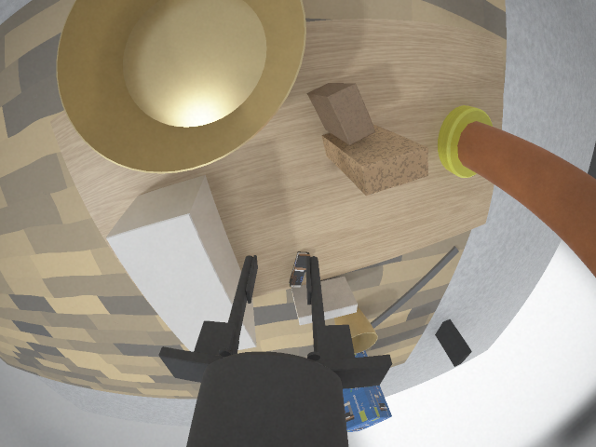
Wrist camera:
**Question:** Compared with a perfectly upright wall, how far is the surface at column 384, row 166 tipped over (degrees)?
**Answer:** 89°

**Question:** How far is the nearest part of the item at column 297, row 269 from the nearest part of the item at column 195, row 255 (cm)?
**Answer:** 5 cm

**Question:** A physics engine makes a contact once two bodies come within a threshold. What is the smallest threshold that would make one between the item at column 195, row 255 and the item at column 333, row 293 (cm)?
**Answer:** 5 cm

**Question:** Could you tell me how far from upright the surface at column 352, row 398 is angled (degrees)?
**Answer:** 0°

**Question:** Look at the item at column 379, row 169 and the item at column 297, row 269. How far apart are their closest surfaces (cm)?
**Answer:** 12 cm

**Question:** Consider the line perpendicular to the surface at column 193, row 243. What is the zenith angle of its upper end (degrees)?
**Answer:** 0°

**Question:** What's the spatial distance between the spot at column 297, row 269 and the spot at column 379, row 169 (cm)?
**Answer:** 18 cm

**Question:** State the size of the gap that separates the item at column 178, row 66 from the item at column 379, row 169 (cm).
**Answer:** 6 cm

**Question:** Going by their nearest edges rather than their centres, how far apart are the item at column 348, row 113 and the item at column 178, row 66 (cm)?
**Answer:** 3 cm

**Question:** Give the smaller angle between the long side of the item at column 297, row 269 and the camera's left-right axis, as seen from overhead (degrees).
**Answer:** 77°

